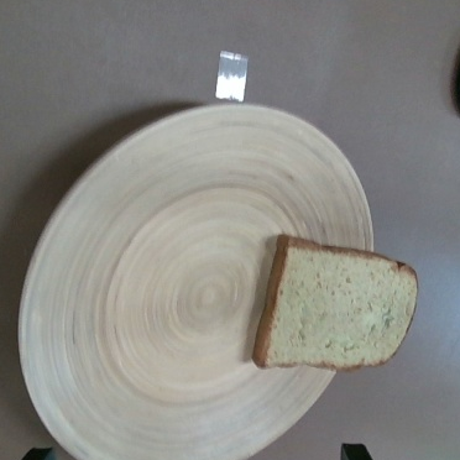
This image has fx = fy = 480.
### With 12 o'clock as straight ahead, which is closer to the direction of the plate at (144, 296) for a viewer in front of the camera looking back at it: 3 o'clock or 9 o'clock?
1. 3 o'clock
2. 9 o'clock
1

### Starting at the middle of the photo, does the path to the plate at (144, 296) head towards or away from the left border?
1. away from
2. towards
2

